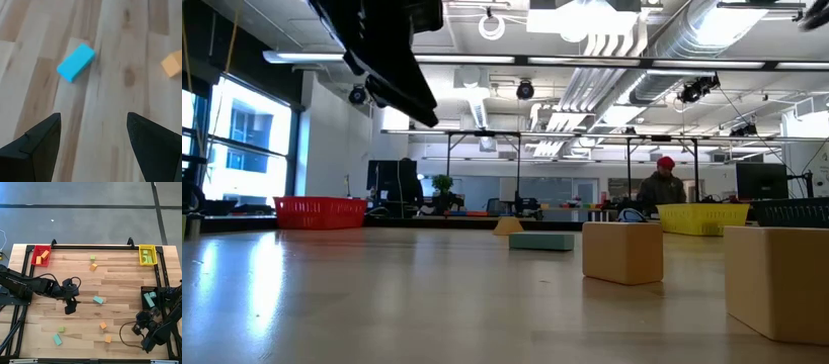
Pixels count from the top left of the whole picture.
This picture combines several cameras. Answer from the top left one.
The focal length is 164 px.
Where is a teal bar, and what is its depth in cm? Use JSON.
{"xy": [76, 62], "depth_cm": 24.9}
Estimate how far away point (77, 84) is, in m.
0.252
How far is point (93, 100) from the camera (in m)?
0.245
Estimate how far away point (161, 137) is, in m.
0.071
